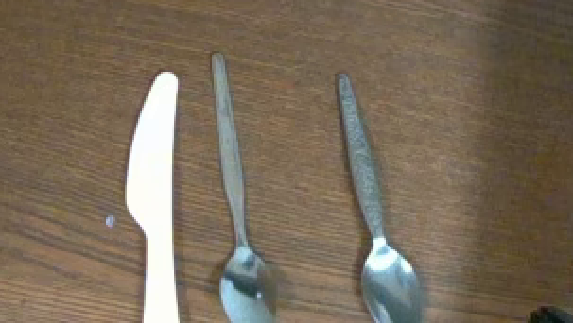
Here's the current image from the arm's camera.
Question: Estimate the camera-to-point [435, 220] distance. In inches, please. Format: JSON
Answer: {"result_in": 12.5}

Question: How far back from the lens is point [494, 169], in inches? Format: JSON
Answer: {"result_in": 12.7}

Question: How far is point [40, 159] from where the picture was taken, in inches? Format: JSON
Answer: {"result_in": 11.6}

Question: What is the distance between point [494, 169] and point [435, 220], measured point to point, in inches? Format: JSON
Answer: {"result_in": 1.6}

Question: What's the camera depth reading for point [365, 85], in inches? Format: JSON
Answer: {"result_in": 12.7}

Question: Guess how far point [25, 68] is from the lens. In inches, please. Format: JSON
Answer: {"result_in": 11.9}

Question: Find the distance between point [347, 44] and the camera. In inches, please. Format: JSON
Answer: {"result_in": 12.7}

